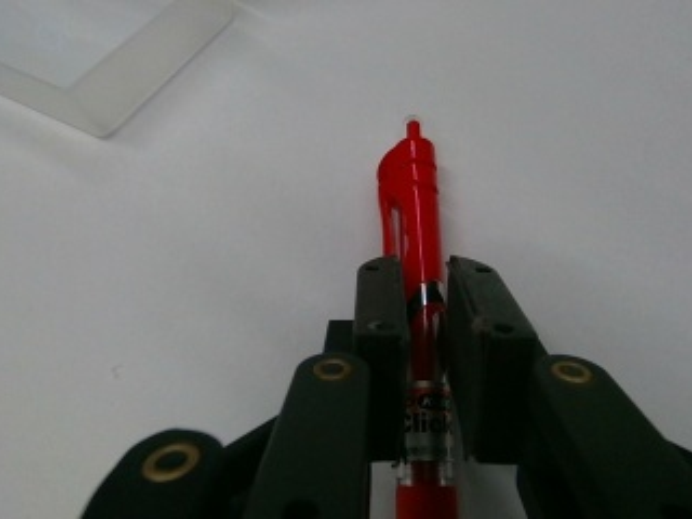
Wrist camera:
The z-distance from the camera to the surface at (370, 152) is 0.140 m.
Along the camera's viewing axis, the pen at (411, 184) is 0.099 m out.
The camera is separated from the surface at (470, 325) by 0.072 m.
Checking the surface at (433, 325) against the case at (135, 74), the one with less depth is the surface at (433, 325).
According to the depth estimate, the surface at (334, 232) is 0.128 m from the camera.
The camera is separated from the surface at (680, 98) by 0.140 m.
